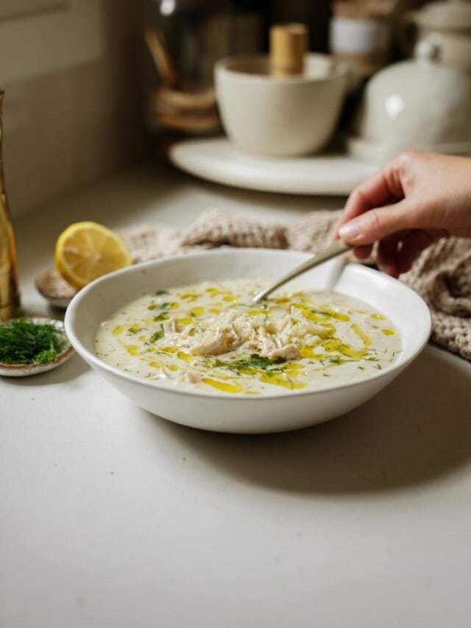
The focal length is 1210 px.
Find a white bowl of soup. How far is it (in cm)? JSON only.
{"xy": [244, 340], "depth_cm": 73.1}
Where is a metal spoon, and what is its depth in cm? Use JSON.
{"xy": [305, 266], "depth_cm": 80.9}
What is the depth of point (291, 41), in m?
1.12
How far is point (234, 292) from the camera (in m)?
0.82
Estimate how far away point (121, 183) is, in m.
1.21
